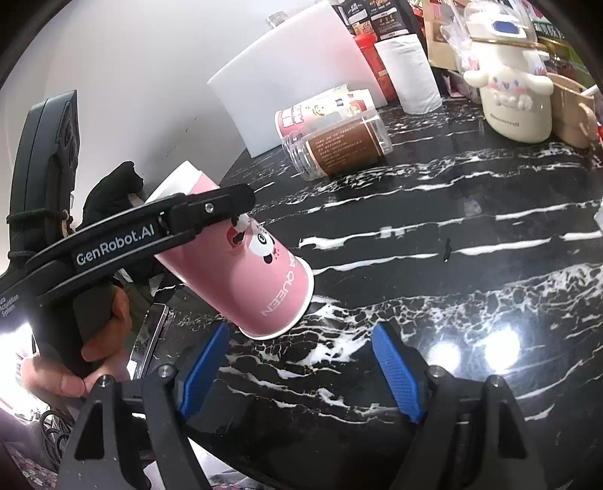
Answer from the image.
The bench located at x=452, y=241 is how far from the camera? 149 mm
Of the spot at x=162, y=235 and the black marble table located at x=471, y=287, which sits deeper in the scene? the black marble table located at x=471, y=287
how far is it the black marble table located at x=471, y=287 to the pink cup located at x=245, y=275 155 mm
